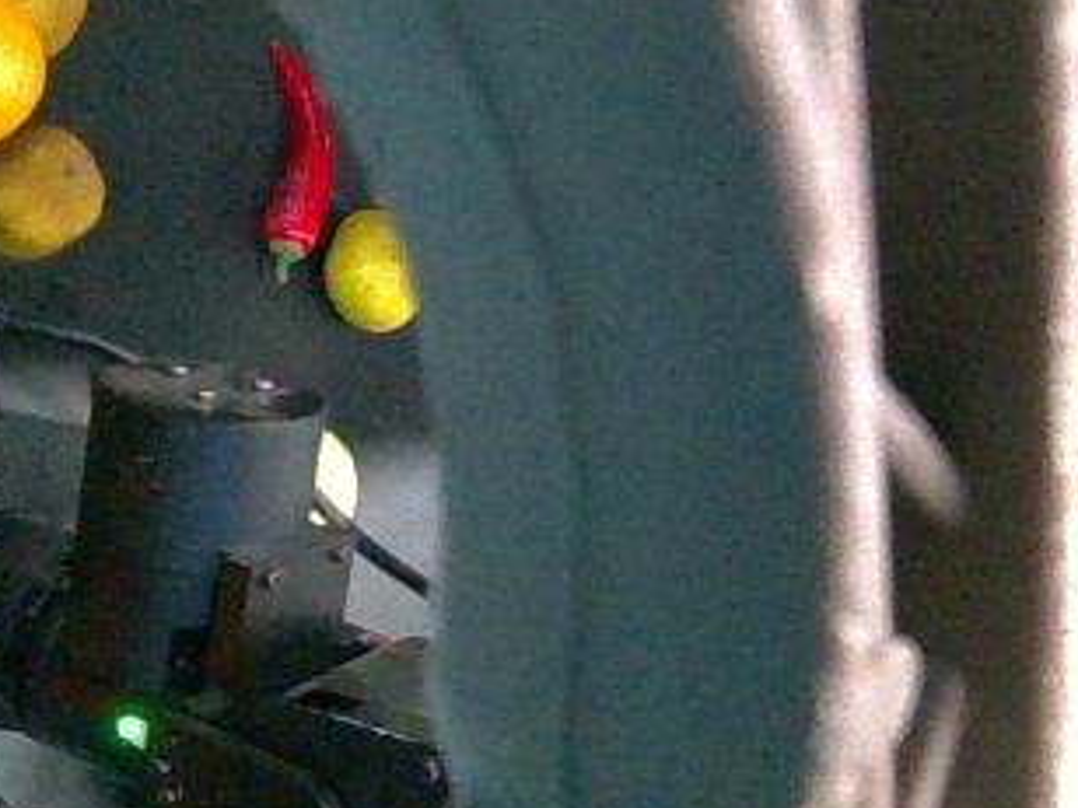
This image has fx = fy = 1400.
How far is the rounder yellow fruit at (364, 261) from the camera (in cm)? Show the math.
True size ≈ 6.7 cm
Edges: (353, 216), (381, 332)
Apparent size = √((381 − 353)² + (332 − 216)²) = 119 px
Distance = focal length × true size / apparent size = 1400 × 6.7 / 119 = 78.8 cm
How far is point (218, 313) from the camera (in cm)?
72.4
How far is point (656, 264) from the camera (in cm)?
5.5
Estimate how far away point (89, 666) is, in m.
0.356
